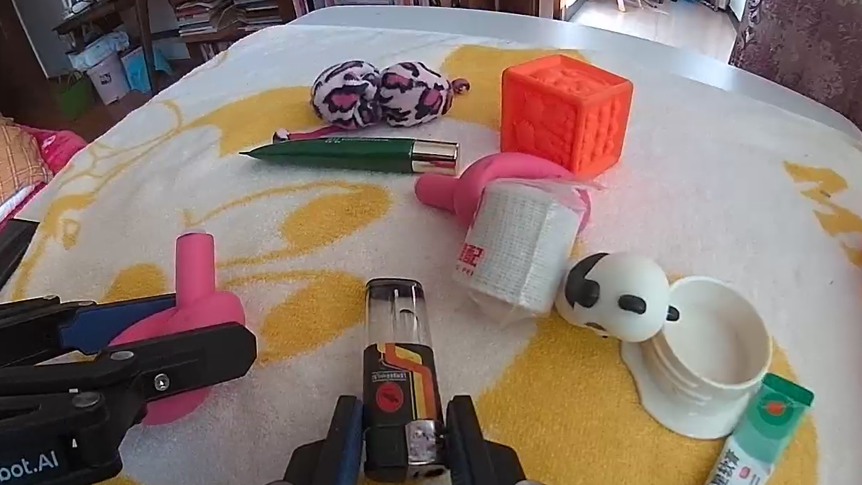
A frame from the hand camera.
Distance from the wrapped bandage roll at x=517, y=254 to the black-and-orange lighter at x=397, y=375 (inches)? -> approx 2.1 inches
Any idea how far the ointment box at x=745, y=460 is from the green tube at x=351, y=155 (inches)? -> 9.1 inches or so.
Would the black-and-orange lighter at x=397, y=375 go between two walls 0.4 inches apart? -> no
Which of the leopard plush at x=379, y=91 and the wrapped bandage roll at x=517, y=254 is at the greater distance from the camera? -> Farther: the leopard plush
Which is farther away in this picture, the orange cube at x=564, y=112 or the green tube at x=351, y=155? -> It would be the green tube.
